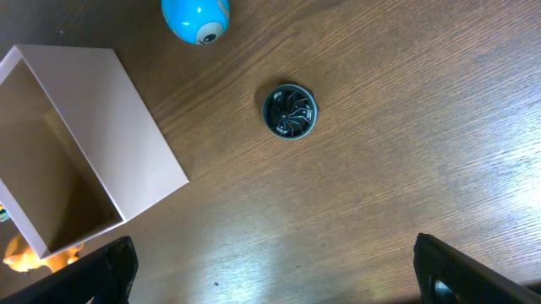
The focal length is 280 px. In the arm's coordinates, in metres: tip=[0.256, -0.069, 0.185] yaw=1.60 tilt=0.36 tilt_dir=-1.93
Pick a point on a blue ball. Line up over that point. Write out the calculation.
Blue ball: at (196, 17)
Going straight down, the gripper lands at: (334, 131)
Offset right in the image ≈ -0.115 m
Offset up in the image ≈ 0.101 m
Image right, in the arm's axes = (cos(yaw), sin(yaw)) = (cos(1.60), sin(1.60)) = (-0.029, 1.000)
Image up, in the arm's axes = (-sin(yaw), cos(yaw)) = (-1.000, -0.029)
Move = offset right * image right + offset up * image up = -0.115 * (-0.029, 1.000) + 0.101 * (-1.000, -0.029) = (-0.098, -0.118) m
New position = tip + move = (0.256, -0.069) + (-0.098, -0.118) = (0.158, -0.187) m
Length of the move = sqrt((-0.098)^2 + (-0.118)^2) = 0.153 m
Lined up to begin with (within 0.02 m)? 0.153 >= 0.02, so no
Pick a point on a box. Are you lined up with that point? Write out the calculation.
Box: at (106, 132)
Going straight down, the gripper lands at: (334, 131)
Offset right in the image ≈ -0.219 m
Offset up in the image ≈ -0.002 m
Image right, in the arm's axes = (cos(yaw), sin(yaw)) = (cos(1.60), sin(1.60)) = (-0.029, 1.000)
Image up, in the arm's axes = (-sin(yaw), cos(yaw)) = (-1.000, -0.029)
Move = offset right * image right + offset up * image up = -0.219 * (-0.029, 1.000) + (-0.002) * (-1.000, -0.029) = (0.008, -0.219) m
New position = tip + move = (0.256, -0.069) + (0.008, -0.219) = (0.264, -0.288) m
Length of the move = sqrt(0.008^2 + (-0.219)^2) = 0.219 m
Lined up (within 0.02 m)? 0.219 >= 0.02, so no
